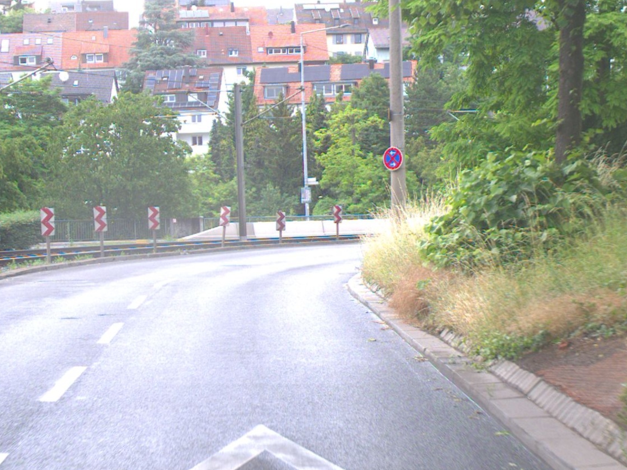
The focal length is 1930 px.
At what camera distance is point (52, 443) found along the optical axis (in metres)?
12.3

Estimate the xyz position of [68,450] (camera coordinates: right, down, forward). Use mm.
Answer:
(-1523, 1331, 11963)

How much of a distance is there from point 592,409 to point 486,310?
6.15m

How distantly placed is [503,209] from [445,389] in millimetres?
4985

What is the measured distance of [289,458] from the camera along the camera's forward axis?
39.1 feet

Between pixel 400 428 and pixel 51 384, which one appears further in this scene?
pixel 51 384

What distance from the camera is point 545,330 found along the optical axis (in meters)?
15.6

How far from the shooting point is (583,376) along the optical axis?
14.0 m

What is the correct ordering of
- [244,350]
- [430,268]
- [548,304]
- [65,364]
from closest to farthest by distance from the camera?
[548,304]
[65,364]
[244,350]
[430,268]

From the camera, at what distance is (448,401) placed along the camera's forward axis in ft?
49.7

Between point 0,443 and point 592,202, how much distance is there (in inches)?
344

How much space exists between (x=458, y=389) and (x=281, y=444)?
394cm

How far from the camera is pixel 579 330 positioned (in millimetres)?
15396

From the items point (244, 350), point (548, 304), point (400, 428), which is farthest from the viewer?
point (244, 350)

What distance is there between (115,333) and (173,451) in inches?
425

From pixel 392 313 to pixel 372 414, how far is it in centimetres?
1100

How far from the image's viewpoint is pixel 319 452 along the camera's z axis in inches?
473

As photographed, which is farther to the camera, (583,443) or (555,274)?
(555,274)

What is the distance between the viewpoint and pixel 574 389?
13.6 metres

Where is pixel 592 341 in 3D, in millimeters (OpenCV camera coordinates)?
(2179, 831, 15127)

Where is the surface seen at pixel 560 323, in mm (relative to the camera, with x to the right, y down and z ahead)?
(1986, 712, 15571)

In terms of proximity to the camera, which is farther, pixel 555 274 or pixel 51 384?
pixel 555 274

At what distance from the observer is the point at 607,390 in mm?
13229
